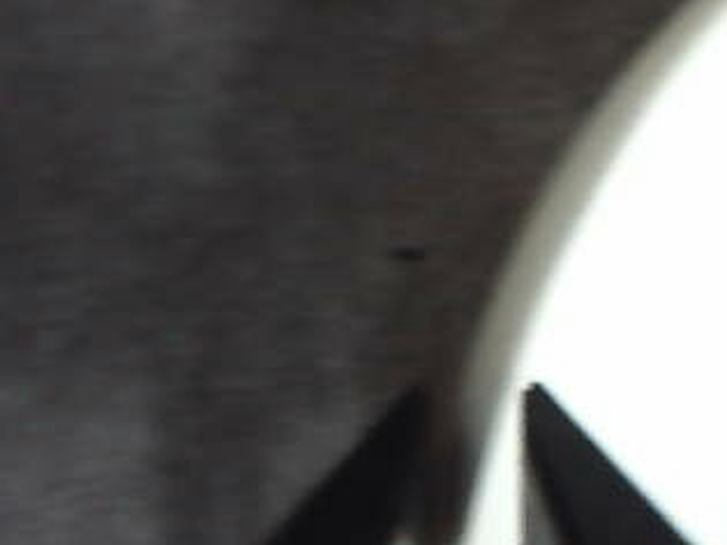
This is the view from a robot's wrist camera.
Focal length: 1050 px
- Out of the spot at 585,183 and the spot at 324,495, which one is the farther away?
- the spot at 585,183
- Tell me the distance from the viewpoint to the spot at 439,437. Give it in inches.
- approximately 5.5 inches
- Calculate the distance from the spot at 656,77 to the spot at 585,183. Give it in inches.
- approximately 0.7 inches
